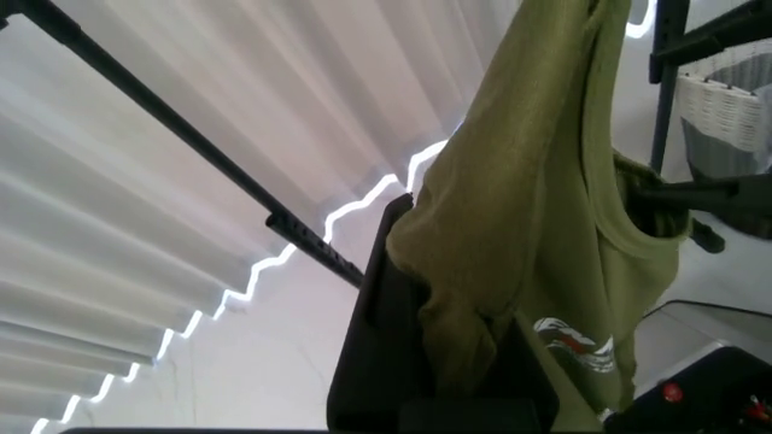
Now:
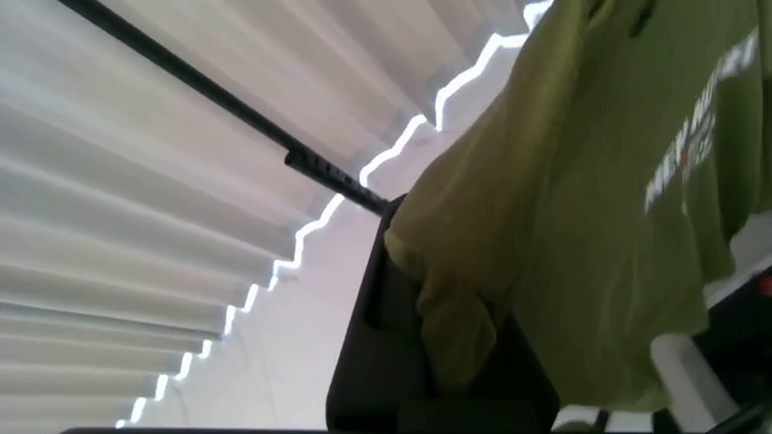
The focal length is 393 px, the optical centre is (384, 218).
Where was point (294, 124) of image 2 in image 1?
[272, 164]
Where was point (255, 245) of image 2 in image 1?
[208, 273]
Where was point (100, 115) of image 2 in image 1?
[78, 125]
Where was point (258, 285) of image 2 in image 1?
[203, 312]
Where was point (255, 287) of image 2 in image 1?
[198, 314]
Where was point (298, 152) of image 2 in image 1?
[280, 215]
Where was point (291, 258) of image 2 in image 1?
[243, 290]
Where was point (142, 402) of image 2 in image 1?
[44, 423]
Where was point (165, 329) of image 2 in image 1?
[93, 347]
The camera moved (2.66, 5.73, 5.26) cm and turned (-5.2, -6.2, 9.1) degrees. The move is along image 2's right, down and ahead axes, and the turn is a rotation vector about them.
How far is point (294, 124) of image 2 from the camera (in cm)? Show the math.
Same point in image 1: (272, 164)
Lens distortion: small
Corrected for the turn = (272, 164) rotated by (5.2, 6.2, -9.1) degrees = (306, 144)
Parallax in y = 144 - 124 = 20 px
Pixels from centre = 144 - 218 = -74 px
Depth = (focal length × move down - pixels from centre × move ahead) / parallax = (393 × 5.73 - (-74) × 5.26) / 20 = (2251.89 - (-389.24)) / 20 = 2641.13 / 20 = 132.1 cm
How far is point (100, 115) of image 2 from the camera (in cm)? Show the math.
Same point in image 1: (78, 125)
Lens distortion: small
Corrected for the turn = (78, 125) rotated by (5.2, 6.2, -9.1) degrees = (124, 139)
Parallax in x = 124 - 100 = 24 px
Pixels from centre = 124 - 384 = -260 px
Depth = (focal length × move right - pixels from centre × move ahead) / parallax = (393 × 2.66 - (-260) × 5.26) / 24 = (1045.38 - (-1367.6)) / 24 = 2412.98 / 24 = 100.5 cm
